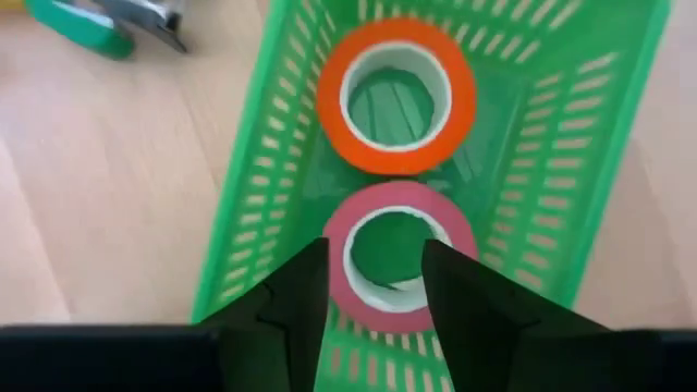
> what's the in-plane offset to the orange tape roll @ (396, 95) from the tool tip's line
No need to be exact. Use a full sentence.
In the plane perpendicular to the gripper's axis, the tool must move to align with the orange tape roll @ (396, 95) by 11mm right and 42mm up.
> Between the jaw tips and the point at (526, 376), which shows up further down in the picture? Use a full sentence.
In the picture, the point at (526, 376) appears further down.
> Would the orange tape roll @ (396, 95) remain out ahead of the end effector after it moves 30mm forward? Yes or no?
yes
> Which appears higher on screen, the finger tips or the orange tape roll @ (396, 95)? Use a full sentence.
The orange tape roll @ (396, 95) is higher in the photo.
